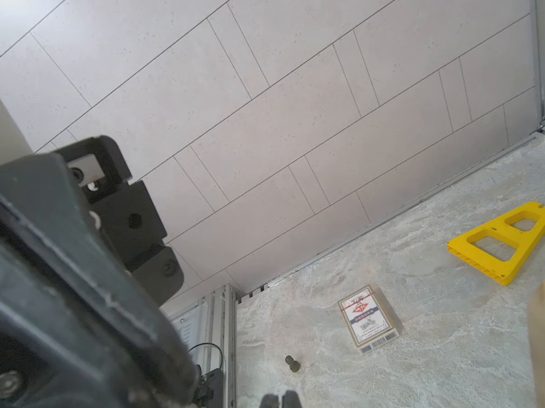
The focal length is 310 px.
(1) I need the width of the small card pack at (372, 331).
A. 35mm
B. 59mm
C. 97mm
D. 21mm
Solution: B
(2) The small card pack at (372, 331) length?
A. 85mm
B. 141mm
Solution: A
